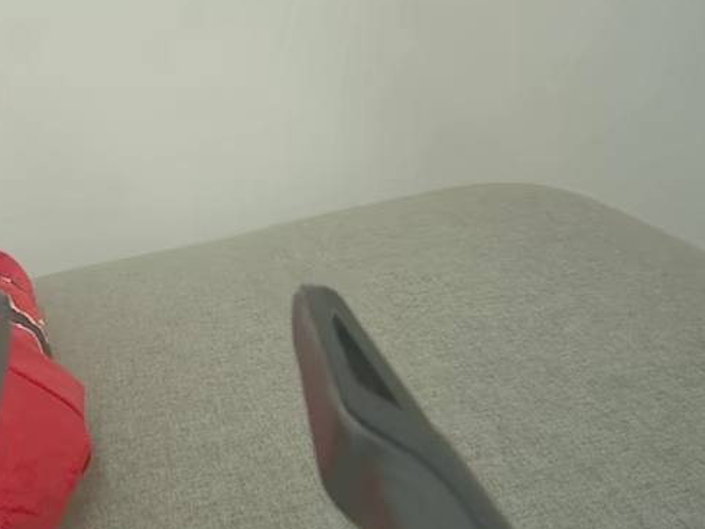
Need depth of the spot at (347, 129) from the camera.
24.8 inches
Hey, which is nearer the camera, the spot at (328, 366) or the spot at (249, 135)?
the spot at (328, 366)
I'd like the distance from the camera to the spot at (386, 75).
24.6 inches
Based on this photo, what's the distance between the spot at (347, 129) and the spot at (587, 122)?
8.8 inches
What distance separates the spot at (137, 479) from the camera?
9.8 inches
